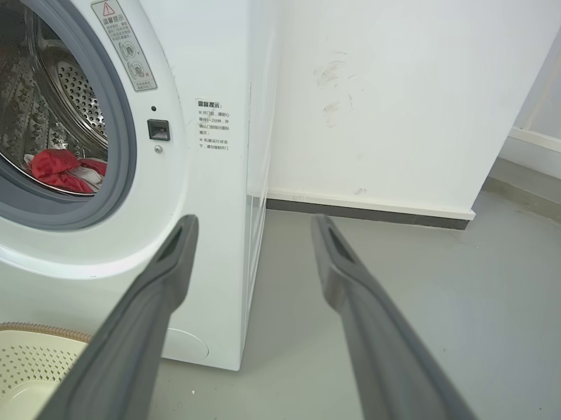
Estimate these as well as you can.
(1) Is the white wall at (392,87) more remote from the camera than the spot at (189,22)?
Solution: yes
(2) Is the spot at (208,296) more remote from the camera than the spot at (145,347)?
Solution: yes
(3) Is the spot at (319,30) more remote from the camera than the spot at (238,111)?
Solution: yes
(4) Is the spot at (135,72) more remote from the camera than the spot at (138,158)?
Solution: no
(5) Using depth, how far is the white wall at (392,87) from the spot at (135,72)? (Unit: inches)
Solution: 28.1in
(6) What is the true 3D distance from the spot at (208,296) to the spot at (319,30)? (Unit: inches)
Solution: 27.1in
